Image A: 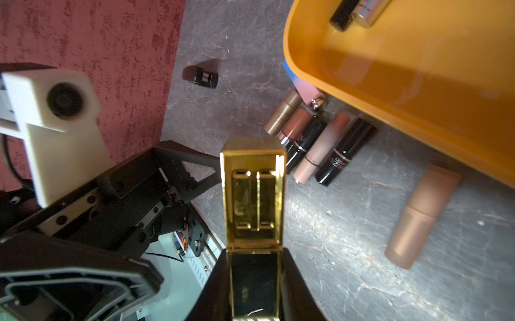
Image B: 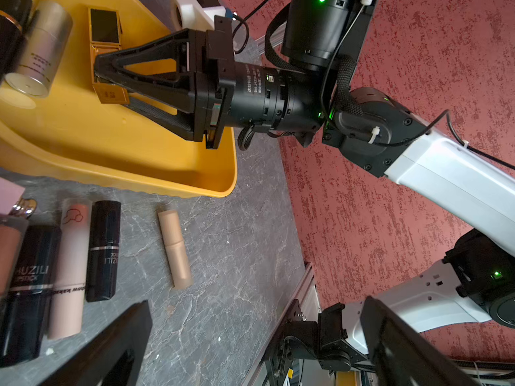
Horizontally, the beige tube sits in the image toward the left.
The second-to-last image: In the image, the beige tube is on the right.
